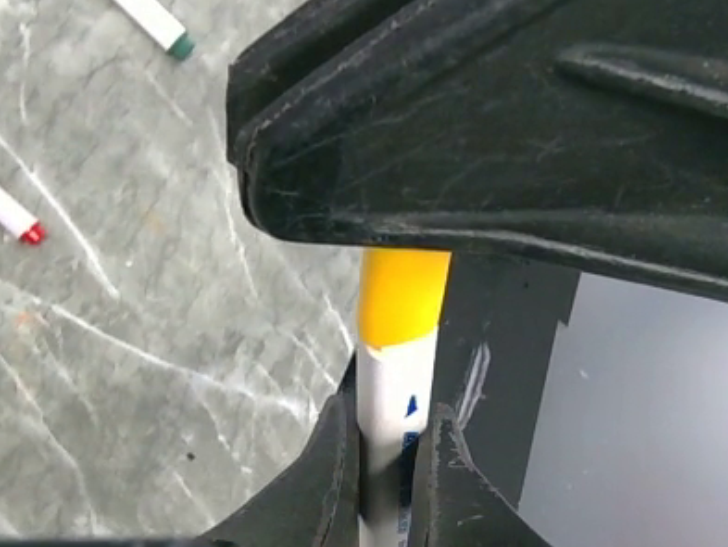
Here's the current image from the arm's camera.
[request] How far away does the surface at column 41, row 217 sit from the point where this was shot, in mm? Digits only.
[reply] 292
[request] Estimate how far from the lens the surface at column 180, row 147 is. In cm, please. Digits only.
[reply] 34.0
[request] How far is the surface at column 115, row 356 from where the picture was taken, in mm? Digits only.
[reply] 287
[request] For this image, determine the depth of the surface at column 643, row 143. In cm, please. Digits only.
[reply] 8.3
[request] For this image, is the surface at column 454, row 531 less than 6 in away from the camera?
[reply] yes
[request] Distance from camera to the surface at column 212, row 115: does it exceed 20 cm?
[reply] yes
